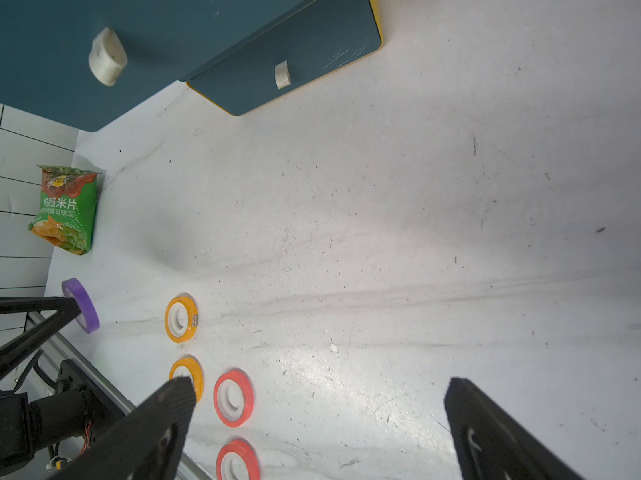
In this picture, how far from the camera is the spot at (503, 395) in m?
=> 0.190 meters
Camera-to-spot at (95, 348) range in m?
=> 0.439 meters
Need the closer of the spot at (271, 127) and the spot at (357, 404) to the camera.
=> The spot at (357, 404)
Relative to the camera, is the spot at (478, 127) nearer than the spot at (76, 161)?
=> Yes
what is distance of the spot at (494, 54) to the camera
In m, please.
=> 0.214 meters
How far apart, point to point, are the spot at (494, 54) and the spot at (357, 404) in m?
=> 0.294 meters
